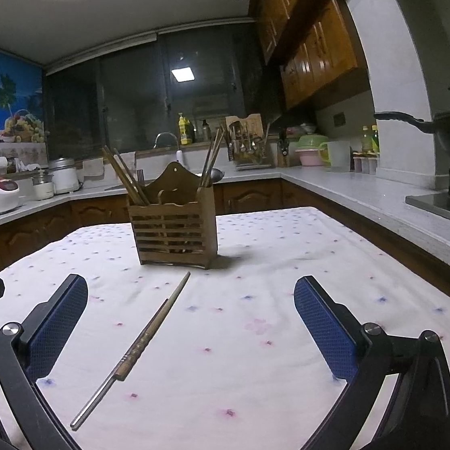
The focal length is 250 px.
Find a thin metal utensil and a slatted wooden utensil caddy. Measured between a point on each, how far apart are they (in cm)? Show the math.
Thin metal utensil: at (122, 368), depth ≈ 19.4 cm
Slatted wooden utensil caddy: at (176, 230), depth ≈ 42.3 cm
Gap in the image plane ≈ 12.1 cm
Depth gap = 42.3 - 19.4 = 22.9 cm
Total distance = √(gap in the image plane² + depth gap²) = √(12.1² + 22.9²) = 25.9 cm
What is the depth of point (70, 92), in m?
2.228
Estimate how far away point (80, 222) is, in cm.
164.8
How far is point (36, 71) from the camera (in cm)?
200.6
